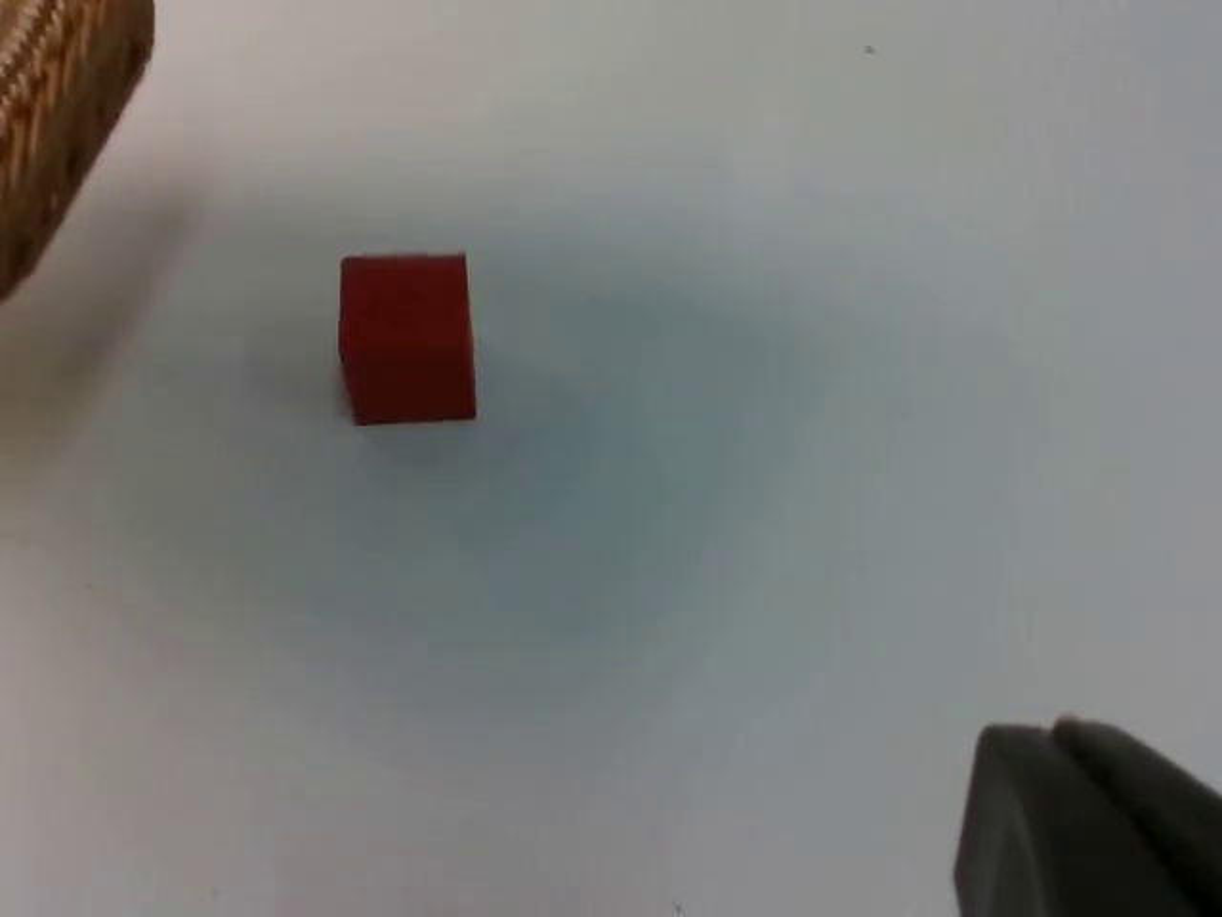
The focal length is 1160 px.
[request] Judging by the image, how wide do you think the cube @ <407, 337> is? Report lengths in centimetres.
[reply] I'd estimate 4.9 cm.
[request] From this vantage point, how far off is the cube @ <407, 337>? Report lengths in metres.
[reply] 0.436 m.
